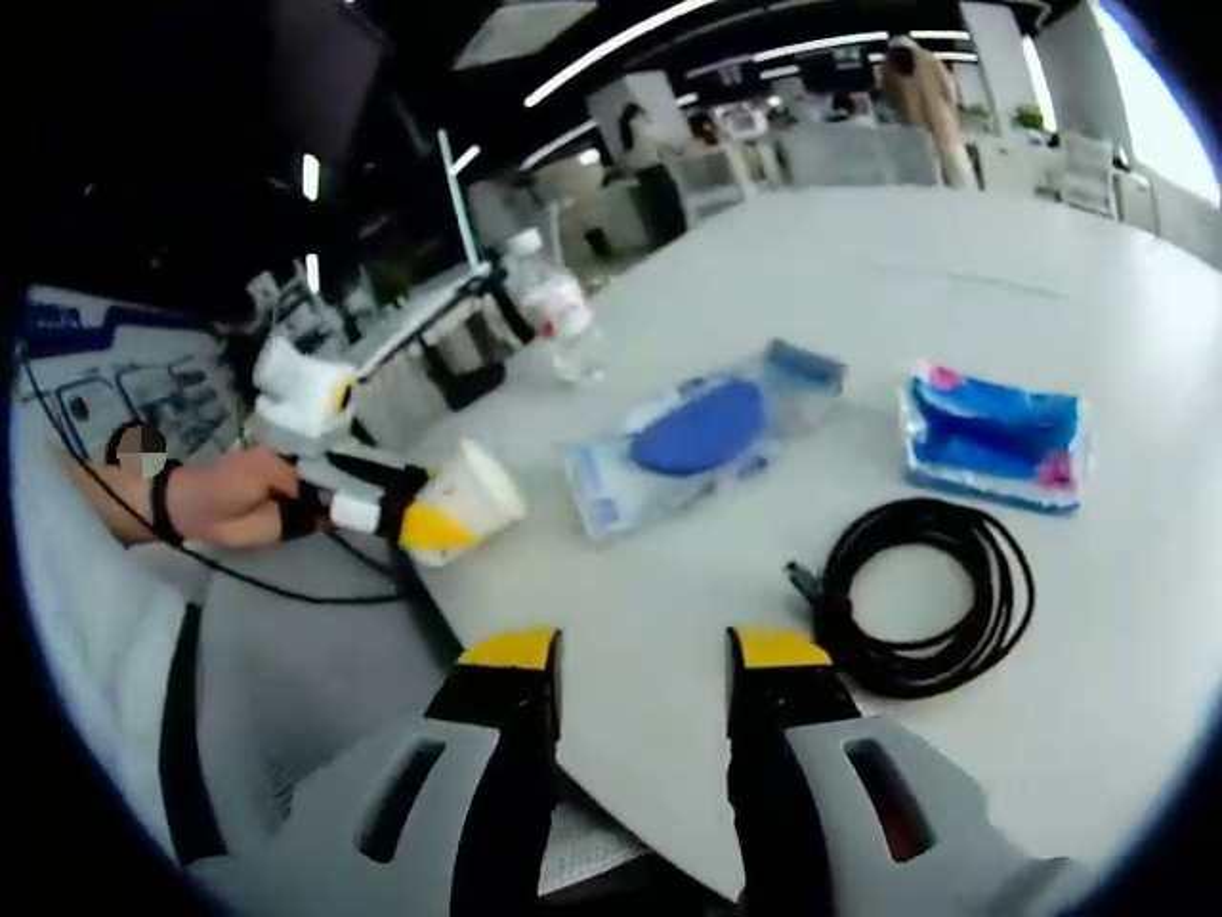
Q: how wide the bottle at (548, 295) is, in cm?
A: approx. 5.7 centimetres
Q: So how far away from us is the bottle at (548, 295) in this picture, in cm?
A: approx. 36.7 centimetres
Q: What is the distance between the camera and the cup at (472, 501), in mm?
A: approx. 253 millimetres
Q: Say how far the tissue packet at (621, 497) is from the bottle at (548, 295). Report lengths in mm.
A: approx. 216 millimetres
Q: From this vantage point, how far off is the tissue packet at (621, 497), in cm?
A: approx. 27.4 centimetres
